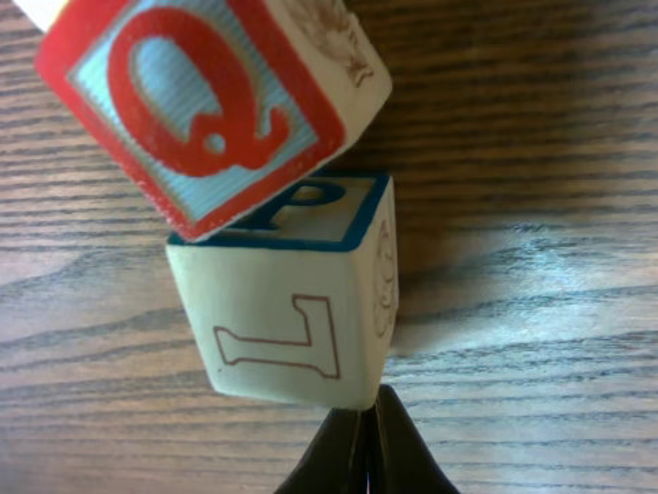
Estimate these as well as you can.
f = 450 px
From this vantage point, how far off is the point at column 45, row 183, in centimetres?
Its depth is about 10.8 cm.
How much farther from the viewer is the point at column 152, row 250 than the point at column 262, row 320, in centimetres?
Depth difference is 4.0 cm.
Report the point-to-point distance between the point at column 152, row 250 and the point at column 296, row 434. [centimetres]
I get 6.7 cm.
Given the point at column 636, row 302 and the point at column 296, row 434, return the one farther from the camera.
The point at column 296, row 434 is the farther one.
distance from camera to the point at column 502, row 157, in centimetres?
7.6 cm or so.
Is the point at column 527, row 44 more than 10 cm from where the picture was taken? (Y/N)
N
